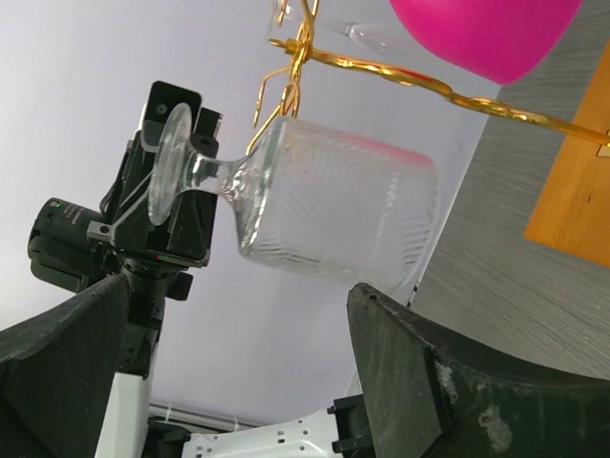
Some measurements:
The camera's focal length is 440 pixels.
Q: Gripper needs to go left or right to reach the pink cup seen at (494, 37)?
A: I'd say right.
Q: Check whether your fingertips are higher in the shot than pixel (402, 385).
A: Yes.
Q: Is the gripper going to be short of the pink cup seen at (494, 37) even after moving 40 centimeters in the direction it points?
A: No.
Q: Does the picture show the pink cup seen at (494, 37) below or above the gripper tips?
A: In the picture, the pink cup seen at (494, 37) is above the gripper tips.
